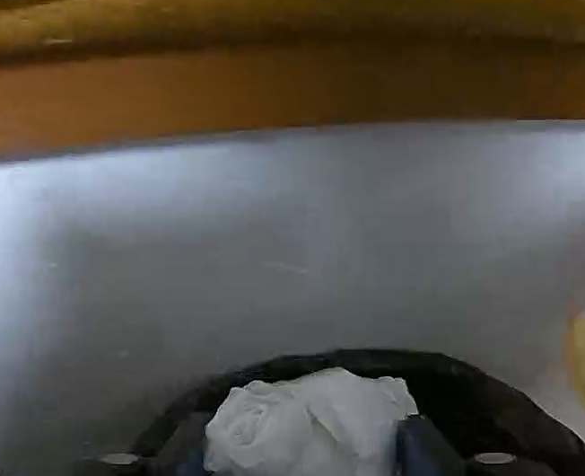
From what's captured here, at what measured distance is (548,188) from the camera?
0.981 ft

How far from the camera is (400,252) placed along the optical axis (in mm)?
312

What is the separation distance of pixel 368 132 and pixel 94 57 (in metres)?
0.112

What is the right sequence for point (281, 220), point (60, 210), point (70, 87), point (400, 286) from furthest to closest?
point (400, 286)
point (281, 220)
point (60, 210)
point (70, 87)

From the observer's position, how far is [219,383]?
1.187 ft

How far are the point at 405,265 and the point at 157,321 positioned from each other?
12.2 cm

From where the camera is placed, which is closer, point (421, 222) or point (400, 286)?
point (421, 222)

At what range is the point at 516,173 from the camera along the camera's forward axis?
0.286 meters

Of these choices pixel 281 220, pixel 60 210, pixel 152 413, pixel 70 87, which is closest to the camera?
pixel 70 87

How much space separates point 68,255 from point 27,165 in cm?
5.2

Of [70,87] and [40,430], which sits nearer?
[70,87]

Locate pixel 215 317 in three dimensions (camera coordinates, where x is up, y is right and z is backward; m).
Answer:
(-0.038, -0.037, -0.319)

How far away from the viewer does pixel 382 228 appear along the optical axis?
0.972ft

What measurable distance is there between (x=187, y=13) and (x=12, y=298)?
6.86 inches

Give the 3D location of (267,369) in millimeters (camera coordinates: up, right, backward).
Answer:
(-71, -14, -361)

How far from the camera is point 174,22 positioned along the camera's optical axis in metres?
0.156

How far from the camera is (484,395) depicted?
0.383 meters

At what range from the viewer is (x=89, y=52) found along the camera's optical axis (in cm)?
17.0

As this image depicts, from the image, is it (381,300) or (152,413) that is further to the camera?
(152,413)

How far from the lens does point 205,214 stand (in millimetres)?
263

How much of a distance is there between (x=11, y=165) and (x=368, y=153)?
0.134 m

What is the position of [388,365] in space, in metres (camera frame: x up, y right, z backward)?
(-0.072, 0.055, -0.374)

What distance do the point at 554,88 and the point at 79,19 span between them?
6.16 inches
